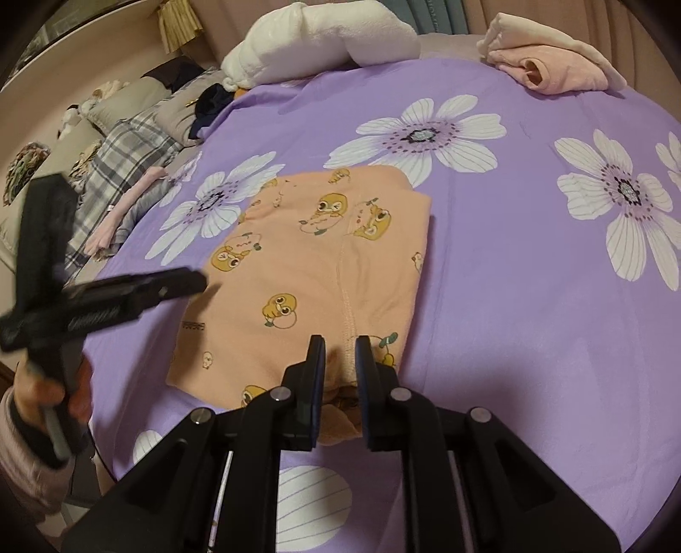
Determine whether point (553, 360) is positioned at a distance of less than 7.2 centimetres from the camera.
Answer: No
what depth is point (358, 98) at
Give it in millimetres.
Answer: 406 millimetres
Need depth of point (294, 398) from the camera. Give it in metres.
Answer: 0.077 metres
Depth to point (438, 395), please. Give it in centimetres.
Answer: 12.8 centimetres
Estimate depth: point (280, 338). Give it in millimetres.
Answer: 148 millimetres
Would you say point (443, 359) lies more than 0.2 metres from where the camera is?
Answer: No
